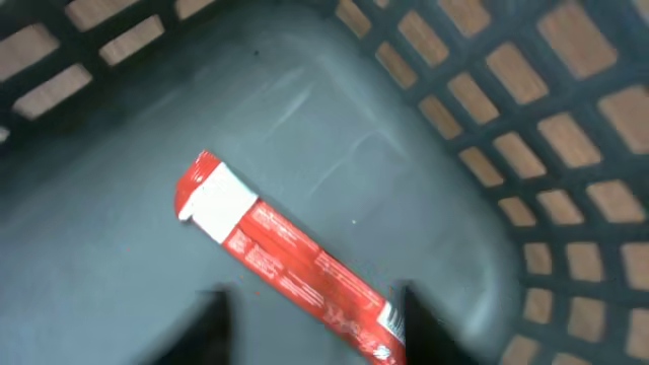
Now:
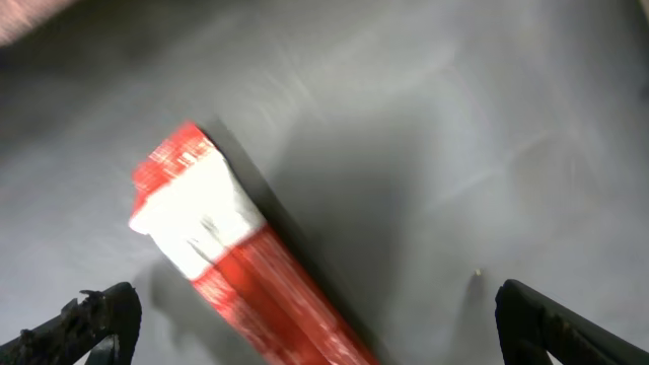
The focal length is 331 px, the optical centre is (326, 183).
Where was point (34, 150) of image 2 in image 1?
[43, 188]
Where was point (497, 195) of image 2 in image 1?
[352, 171]
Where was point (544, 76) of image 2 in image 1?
[357, 102]
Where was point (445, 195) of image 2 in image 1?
[321, 176]
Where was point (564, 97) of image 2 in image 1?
[371, 112]
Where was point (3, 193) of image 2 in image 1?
[16, 221]
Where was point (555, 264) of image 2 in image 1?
[399, 208]
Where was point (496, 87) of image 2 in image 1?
[333, 111]
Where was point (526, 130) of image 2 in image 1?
[357, 132]
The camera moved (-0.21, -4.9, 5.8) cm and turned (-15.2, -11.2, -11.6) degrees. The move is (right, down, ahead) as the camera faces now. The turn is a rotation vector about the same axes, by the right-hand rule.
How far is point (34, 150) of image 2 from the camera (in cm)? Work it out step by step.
In image 1: (43, 188)
Lens distortion: small
Without the rotation = (43, 188) rotated by (15.2, 11.2, 11.6) degrees = (142, 57)
Shift in x = 142 - 34 = 108 px
Pixels from centre = 142 - 326 = -184 px
Depth = (focal length * move right - pixels from centre * move ahead) / shift = (331 * (-0.21) - (-184) * 5.8) / 108 = (-69.51 - (-1067.2)) / 108 = 997.69 / 108 = 9.2 cm
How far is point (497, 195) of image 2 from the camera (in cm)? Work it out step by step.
In image 1: (352, 171)
Lens distortion: small
Without the rotation = (352, 171) rotated by (15.2, 11.2, 11.6) degrees = (433, 91)
Shift in y = 91 - 195 = -104 px
Pixels from centre = 91 - 183 = -92 px
Depth = (focal length * move down - pixels from centre * move ahead) / shift = (331 * (-4.9) - (-92) * 5.8) / (-104) = (-1621.9 - (-533.6)) / (-104) = -1088.3 / (-104) = 10.5 cm
